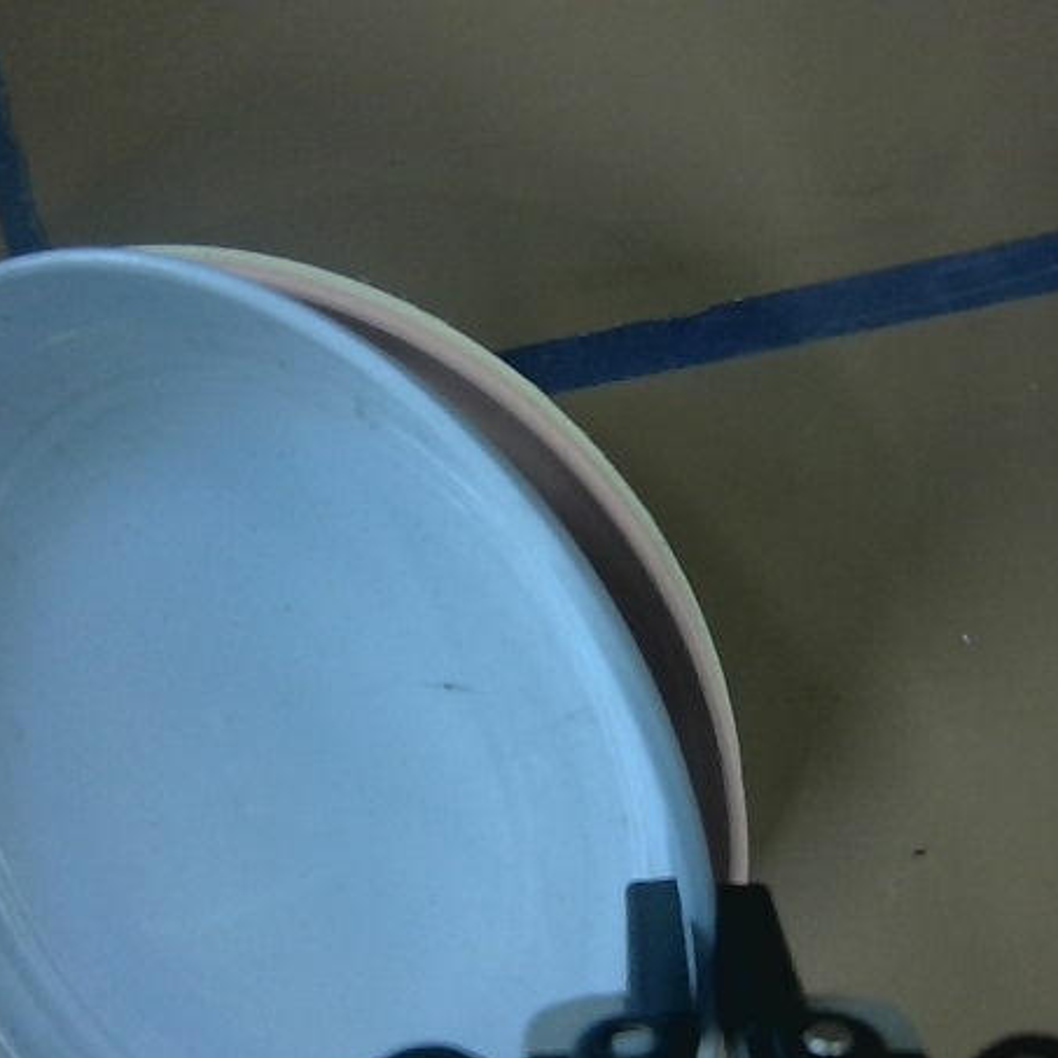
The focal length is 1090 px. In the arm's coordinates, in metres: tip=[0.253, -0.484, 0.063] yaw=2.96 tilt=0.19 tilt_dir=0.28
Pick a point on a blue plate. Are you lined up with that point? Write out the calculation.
Blue plate: pixel (265, 727)
Where the gripper would land: (718, 846)
Error right in the image ≈ -0.089 m
Error up in the image ≈ 0.018 m
Image right, in the arm's axes = (cos(yaw), sin(yaw)) = (cos(2.96), sin(2.96)) = (-0.984, 0.181)
Image up, in the arm's axes = (-sin(yaw), cos(yaw)) = (-0.181, -0.984)
Move = error right × image right + error up × image up = -0.089 × (-0.984, 0.181) + 0.018 × (-0.181, -0.984) = (0.084, -0.034) m
Target = tip + move = (0.253, -0.484) + (0.084, -0.034) = (0.337, -0.518) m
Distance to move = √(0.084² + (-0.034)²) = 0.091 m
Lined up (within 0.02 m)? 0.091 ≥ 0.02, so no
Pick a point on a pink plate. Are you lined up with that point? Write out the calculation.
Pink plate: pixel (648, 587)
Where the gripper would land: (718, 846)
Error right in the image ≈ -0.011 m
Error up in the image ≈ 0.048 m
Image right, in the arm's axes = (cos(yaw), sin(yaw)) = (cos(2.96), sin(2.96)) = (-0.984, 0.181)
Image up, in the arm's axes = (-sin(yaw), cos(yaw)) = (-0.181, -0.984)
Move = error right × image right + error up × image up = -0.011 × (-0.984, 0.181) + 0.048 × (-0.181, -0.984) = (0.002, -0.049) m
Target = tip + move = (0.253, -0.484) + (0.002, -0.049) = (0.255, -0.533) m
Distance to move = √(0.002² + (-0.049)²) = 0.049 m
Lined up (within 0.02 m)? 0.049 ≥ 0.02, so no
